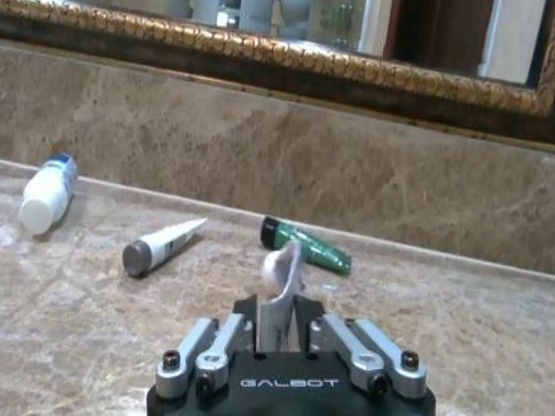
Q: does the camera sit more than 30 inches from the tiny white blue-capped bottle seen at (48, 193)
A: Nope
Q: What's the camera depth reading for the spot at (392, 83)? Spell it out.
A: Eighteen inches
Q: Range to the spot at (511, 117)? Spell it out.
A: Nineteen inches
